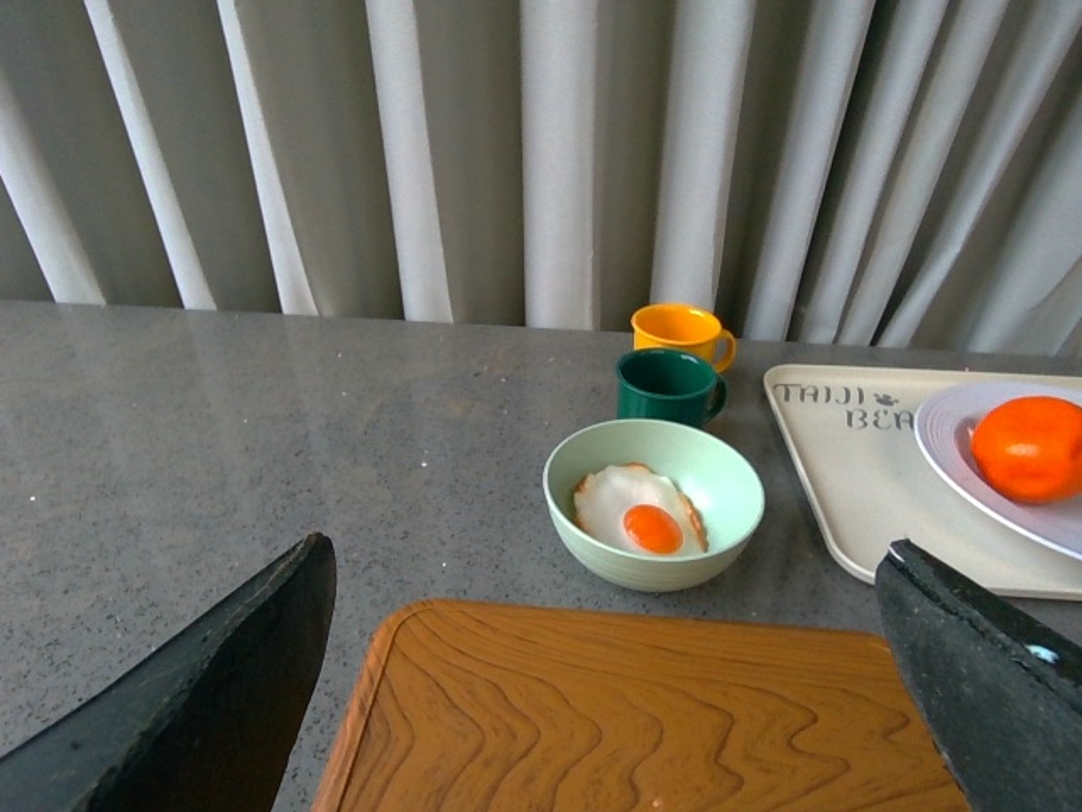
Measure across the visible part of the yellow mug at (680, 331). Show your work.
Physical size ≈ 9.7 cm
Endpoints: (631, 318), (735, 346)
Size in pixels = sqrt((735 - 631)^2 + (346 - 318)^2) = 108 px
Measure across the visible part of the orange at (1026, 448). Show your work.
Physical size ≈ 7.2 cm
Endpoints: (1026, 398), (1026, 501)
Size in pixels = 501 - 398 = 103 px
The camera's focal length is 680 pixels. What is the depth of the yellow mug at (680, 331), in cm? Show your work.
Distance from the camera = focal length * physical size / size in pixels = 680 * 9.7 / 108 = 61.1 cm
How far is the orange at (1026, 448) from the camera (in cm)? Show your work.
Distance from the camera = focal length * physical size / size in pixels = 680 * 7.2 / 103 = 47.5 cm
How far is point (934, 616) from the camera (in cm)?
8.6
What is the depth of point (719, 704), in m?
0.330
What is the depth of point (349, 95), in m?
0.624
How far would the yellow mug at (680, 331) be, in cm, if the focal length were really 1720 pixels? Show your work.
Distance from the camera = focal length * physical size / size in pixels = 1720 * 9.7 / 108 = 154.5 cm
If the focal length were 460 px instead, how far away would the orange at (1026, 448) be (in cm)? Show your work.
Distance from the camera = focal length * physical size / size in pixels = 460 * 7.2 / 103 = 32.2 cm
